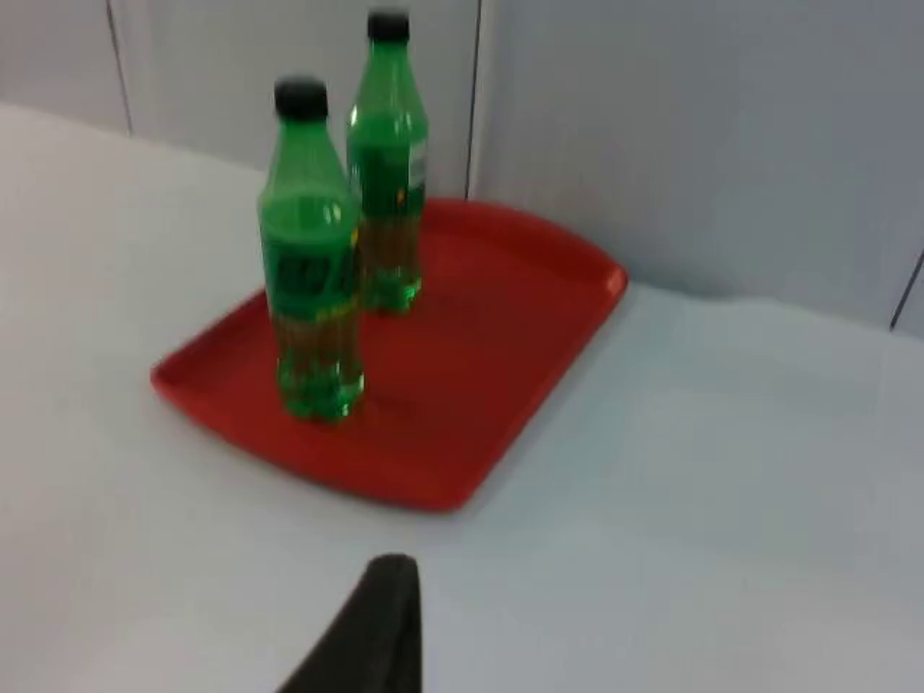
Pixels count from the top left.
Order the tray and the bottle located at (309,212) by distance to the camera: which is closest?
=> bottle
Tell me how wide the bottle located at (309,212) is. [centimetres] Number only.
=> 5.6
How far does the camera sit from the black cap located at (299,97)? [centimetres] Number only.
=> 49.0
Jaw opening for the black cap located at (299,97)? [centimetres] Number only.
=> 2.9
The black cap located at (299,97) from the bottle located at (309,212), distance? [centimetres] Number only.
=> 6.5
